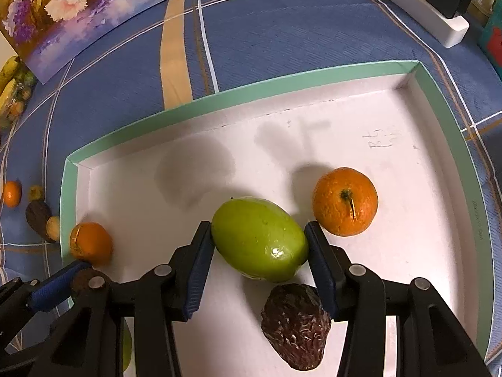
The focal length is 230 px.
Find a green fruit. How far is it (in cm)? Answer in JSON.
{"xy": [257, 235], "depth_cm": 9.6}
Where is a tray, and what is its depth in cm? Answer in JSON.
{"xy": [160, 175], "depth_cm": 15.4}
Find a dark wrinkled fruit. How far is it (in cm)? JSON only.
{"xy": [296, 325], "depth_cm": 8.5}
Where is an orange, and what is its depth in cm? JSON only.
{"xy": [344, 197], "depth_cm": 10.3}
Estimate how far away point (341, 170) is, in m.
0.11
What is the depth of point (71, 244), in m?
0.12
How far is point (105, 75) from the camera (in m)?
0.21
